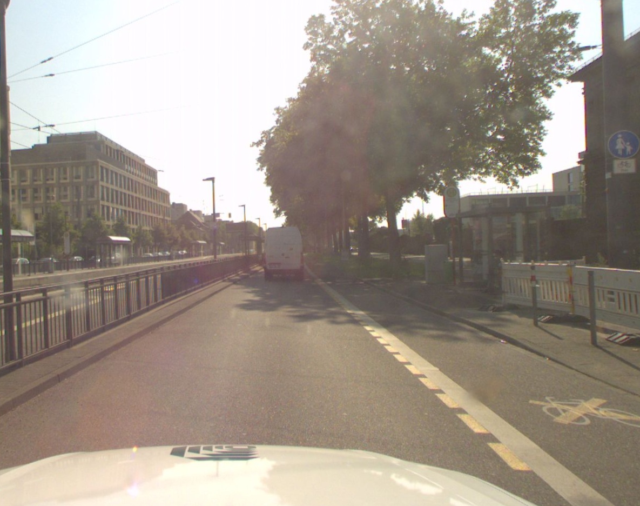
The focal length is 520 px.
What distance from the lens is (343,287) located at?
21470 millimetres

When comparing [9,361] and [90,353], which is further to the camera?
[90,353]

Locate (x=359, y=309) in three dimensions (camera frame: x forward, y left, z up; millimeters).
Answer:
(13853, -850, -1419)

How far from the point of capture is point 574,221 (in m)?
32.1

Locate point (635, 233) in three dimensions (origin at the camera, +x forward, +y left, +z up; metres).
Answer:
(26.57, -13.28, 0.86)

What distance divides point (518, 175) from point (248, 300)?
28.7m

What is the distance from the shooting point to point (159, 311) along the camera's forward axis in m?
11.7

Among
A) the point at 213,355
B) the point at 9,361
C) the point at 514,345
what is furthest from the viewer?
the point at 514,345

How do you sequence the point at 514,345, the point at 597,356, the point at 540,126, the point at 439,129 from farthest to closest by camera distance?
1. the point at 540,126
2. the point at 439,129
3. the point at 514,345
4. the point at 597,356

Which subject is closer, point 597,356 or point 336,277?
point 597,356

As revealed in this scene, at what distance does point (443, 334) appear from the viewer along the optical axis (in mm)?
10068

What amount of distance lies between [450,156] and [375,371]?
1271 inches

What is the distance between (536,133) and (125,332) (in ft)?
109

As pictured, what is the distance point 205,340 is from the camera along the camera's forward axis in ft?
28.2

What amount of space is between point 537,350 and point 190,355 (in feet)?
16.8

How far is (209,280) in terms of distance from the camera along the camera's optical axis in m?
20.2

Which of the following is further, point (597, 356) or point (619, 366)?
point (597, 356)

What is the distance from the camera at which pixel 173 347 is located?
7.90m

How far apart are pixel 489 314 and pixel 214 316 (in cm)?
586

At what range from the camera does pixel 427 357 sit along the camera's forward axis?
7.90 meters

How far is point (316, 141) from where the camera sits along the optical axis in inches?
1094

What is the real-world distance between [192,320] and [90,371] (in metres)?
4.84

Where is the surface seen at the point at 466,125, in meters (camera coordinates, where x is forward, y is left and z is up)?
(29.17, -7.09, 6.46)
